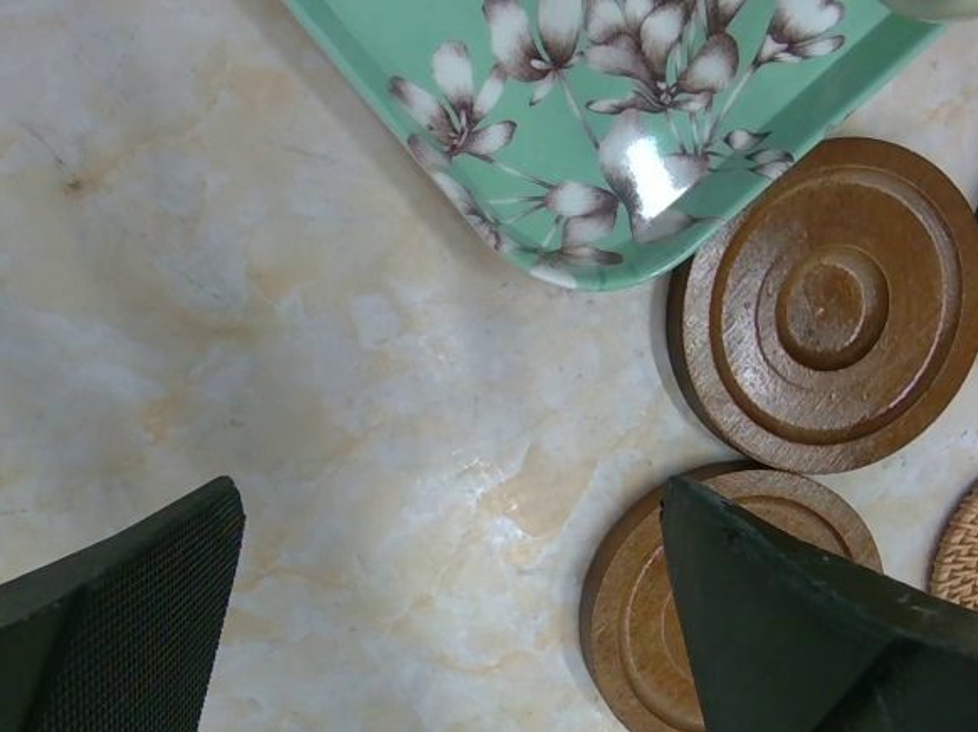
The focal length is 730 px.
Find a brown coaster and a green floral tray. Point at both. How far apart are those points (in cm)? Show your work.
Brown coaster: at (827, 309), depth ≈ 23.9 cm
Green floral tray: at (599, 118), depth ≈ 22.0 cm
Difference in the image plane ≈ 9.7 cm
Depth difference = 23.9 - 22.0 = 1.9 cm
Straight-line distance = √(difference in the image plane² + depth difference²) = √(9.7² + 1.9²) = 9.9 cm
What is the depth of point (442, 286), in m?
0.227
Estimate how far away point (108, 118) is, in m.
0.206
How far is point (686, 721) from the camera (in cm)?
25.8
